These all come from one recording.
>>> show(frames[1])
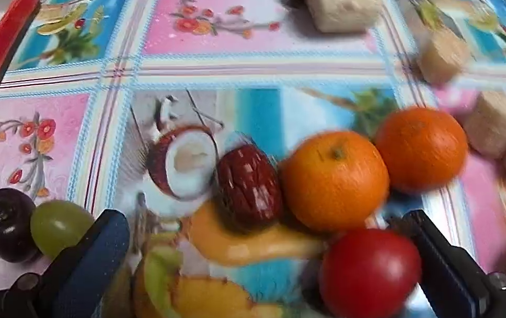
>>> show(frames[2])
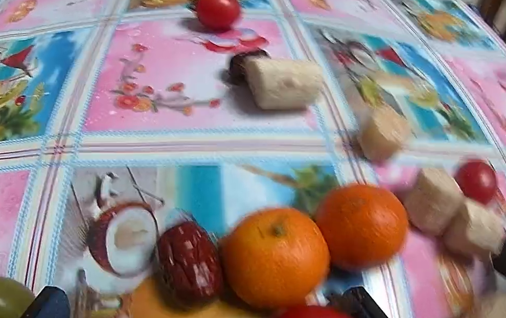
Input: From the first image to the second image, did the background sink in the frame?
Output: yes
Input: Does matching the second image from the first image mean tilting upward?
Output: yes
